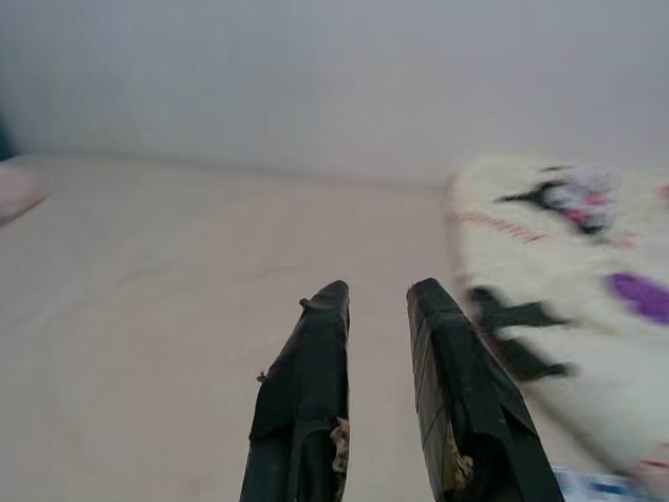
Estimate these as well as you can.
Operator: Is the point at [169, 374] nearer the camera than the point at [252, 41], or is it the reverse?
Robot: point at [169, 374]
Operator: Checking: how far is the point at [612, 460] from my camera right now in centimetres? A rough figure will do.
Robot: 43
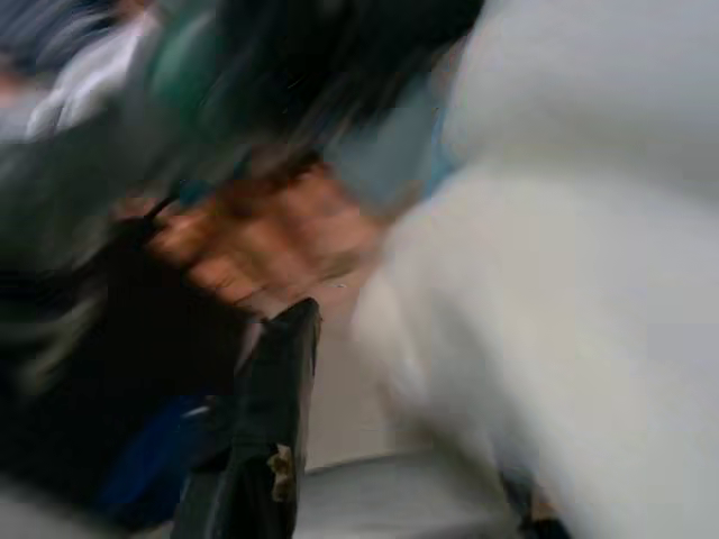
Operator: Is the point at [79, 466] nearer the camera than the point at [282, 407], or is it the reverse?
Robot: point at [282, 407]
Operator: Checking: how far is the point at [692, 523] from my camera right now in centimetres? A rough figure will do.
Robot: 7
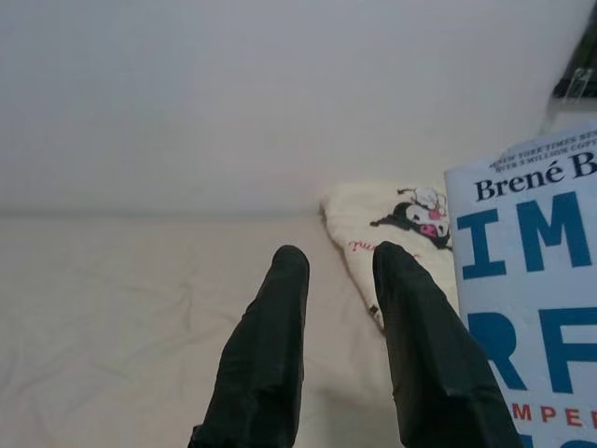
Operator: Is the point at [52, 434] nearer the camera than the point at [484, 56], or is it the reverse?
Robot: point at [52, 434]
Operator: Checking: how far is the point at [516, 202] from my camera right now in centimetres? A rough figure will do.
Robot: 22
